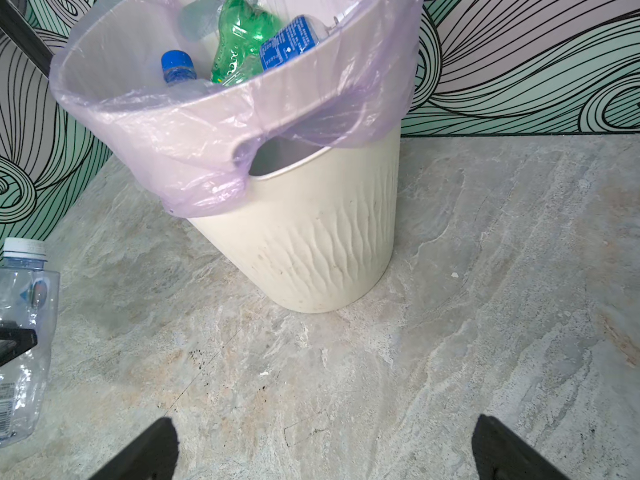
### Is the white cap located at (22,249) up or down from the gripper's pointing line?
down

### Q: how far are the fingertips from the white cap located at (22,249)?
36.7 centimeters

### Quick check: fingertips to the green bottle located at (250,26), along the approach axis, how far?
31.2 centimeters

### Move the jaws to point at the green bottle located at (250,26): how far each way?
6.9 centimeters left, then 15.1 centimeters up

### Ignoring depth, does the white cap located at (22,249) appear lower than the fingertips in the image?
no

